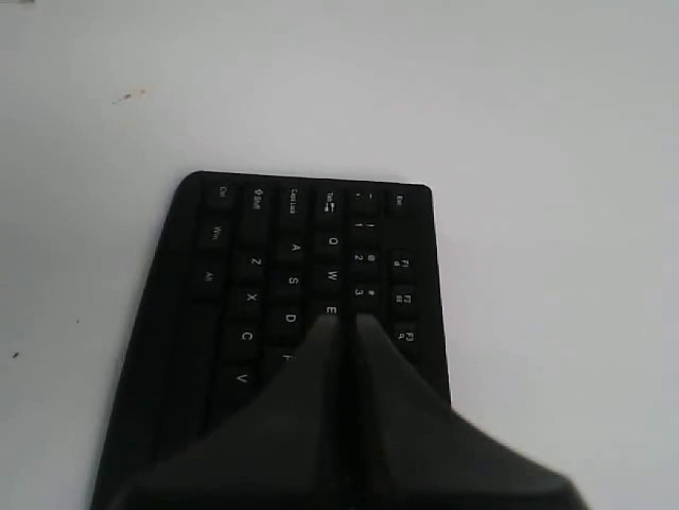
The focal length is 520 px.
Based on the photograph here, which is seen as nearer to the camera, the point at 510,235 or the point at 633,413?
the point at 633,413

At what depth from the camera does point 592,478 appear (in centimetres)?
24.5

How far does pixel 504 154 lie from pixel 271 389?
0.289 meters

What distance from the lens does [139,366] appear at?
233mm

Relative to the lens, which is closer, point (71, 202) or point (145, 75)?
point (71, 202)

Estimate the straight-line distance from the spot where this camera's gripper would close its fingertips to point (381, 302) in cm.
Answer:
13.6

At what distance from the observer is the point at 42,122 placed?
0.309 m

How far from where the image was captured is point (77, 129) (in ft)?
1.014

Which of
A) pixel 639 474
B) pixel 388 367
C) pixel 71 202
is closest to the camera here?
pixel 388 367

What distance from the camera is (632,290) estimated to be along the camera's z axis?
0.297m

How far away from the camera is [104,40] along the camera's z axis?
1.136ft

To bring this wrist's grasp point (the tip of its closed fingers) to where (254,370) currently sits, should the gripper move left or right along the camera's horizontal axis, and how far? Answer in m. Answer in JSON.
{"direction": "left", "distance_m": 0.039}

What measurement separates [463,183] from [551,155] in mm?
67

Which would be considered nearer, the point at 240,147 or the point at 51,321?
the point at 51,321

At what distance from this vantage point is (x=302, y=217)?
274mm

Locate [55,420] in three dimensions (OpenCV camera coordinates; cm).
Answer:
(-12.4, 8.2, 23.1)

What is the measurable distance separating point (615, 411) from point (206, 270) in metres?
0.214

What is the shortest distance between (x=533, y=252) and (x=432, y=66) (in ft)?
0.498

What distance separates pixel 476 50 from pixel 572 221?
0.147m

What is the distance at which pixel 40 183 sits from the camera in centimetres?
28.9

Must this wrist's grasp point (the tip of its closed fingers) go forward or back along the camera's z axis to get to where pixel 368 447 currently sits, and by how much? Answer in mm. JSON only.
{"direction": "back", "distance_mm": 53}

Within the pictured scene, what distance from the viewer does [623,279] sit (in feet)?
0.983

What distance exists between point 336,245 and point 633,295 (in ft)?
0.561

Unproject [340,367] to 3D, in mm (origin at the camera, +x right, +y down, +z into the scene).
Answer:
(0, 24, 94)

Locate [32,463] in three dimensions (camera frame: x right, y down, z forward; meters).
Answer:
(-0.129, 0.097, 0.222)

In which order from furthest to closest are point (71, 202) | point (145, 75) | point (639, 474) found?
point (145, 75) → point (71, 202) → point (639, 474)

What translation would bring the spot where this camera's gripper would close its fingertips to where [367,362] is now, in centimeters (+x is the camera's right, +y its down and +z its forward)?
(0.3, -1.1, -2.9)
